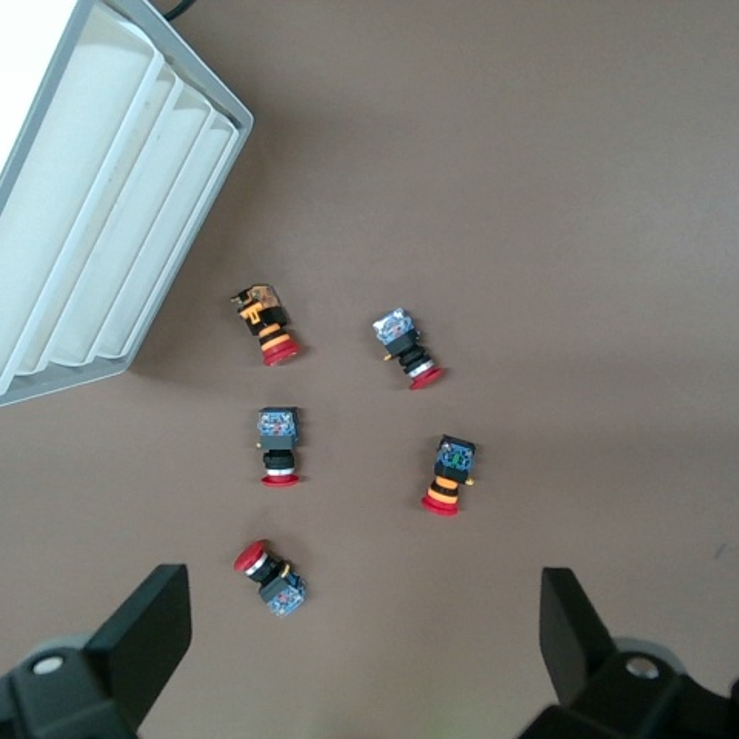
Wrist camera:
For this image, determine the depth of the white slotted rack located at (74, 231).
Approximately 39.3 centimetres
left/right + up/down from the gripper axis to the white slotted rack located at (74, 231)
20.7 centimetres left / 13.7 centimetres up
